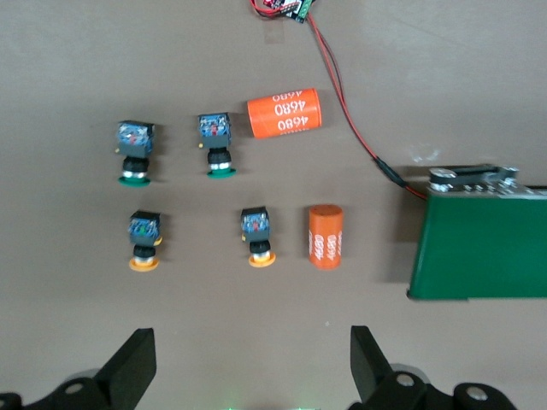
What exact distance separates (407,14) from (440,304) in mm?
431

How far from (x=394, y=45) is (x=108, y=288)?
0.522 metres

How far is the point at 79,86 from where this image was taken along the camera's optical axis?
395 mm

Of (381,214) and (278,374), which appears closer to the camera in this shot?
(381,214)

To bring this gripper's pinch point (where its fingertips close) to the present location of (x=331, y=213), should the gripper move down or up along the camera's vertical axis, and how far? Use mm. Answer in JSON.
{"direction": "up", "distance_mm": 55}

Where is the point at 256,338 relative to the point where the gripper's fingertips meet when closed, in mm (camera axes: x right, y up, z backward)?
(-22, -157, -393)

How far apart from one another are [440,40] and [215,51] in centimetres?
26.4

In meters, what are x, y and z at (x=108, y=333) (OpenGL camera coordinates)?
(-0.276, -0.206, -0.542)

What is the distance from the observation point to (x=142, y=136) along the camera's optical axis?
39.4 centimetres

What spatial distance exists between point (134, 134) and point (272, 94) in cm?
17.3

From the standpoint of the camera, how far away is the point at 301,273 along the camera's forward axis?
20.08 inches

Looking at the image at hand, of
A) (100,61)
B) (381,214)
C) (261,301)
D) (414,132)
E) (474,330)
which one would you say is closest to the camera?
(100,61)

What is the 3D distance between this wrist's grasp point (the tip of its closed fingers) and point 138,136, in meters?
0.314

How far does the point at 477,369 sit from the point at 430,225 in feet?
1.239

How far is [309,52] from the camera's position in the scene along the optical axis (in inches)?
15.29

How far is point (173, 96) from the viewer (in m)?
0.404

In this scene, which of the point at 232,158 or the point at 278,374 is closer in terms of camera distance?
the point at 232,158

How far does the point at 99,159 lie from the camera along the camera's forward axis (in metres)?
0.431

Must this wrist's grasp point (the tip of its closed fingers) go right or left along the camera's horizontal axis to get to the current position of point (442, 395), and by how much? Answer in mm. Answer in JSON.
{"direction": "right", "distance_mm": 63}

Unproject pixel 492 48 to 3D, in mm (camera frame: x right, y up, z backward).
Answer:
(258, 191, -391)

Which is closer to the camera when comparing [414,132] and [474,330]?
[414,132]

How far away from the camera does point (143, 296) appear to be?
51.7 cm

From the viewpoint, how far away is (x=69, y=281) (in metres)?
0.501

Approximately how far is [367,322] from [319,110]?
1.190 feet

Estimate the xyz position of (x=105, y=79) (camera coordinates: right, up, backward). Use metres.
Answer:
(-0.204, 0.155, -0.393)

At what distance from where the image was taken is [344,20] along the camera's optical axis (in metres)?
0.376

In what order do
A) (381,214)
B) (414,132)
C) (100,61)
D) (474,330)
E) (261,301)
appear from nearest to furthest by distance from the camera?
(100,61) → (414,132) → (381,214) → (261,301) → (474,330)
